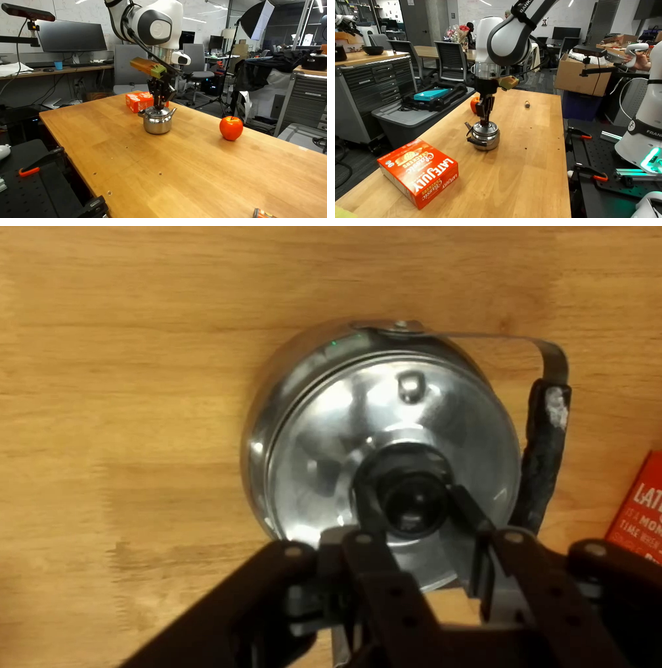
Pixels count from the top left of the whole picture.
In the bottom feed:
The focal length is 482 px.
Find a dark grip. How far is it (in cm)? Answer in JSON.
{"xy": [545, 451], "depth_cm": 19.4}
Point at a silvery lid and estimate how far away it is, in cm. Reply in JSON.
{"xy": [328, 442], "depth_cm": 17.3}
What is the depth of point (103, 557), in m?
0.259
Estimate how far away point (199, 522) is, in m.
0.260
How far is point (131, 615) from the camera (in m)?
0.274
